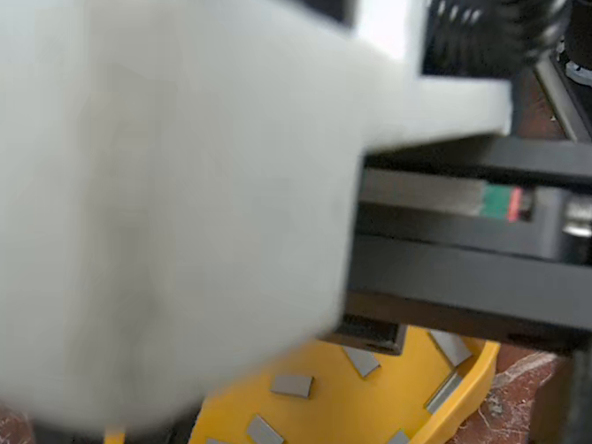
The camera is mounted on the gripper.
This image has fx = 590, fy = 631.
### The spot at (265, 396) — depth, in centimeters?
37.6cm.

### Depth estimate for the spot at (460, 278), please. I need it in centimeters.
8.7cm.

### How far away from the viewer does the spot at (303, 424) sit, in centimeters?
35.6cm.

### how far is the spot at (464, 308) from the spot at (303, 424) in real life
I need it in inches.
11.4in.

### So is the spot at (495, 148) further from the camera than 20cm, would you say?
No.

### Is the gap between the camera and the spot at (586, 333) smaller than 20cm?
Yes.

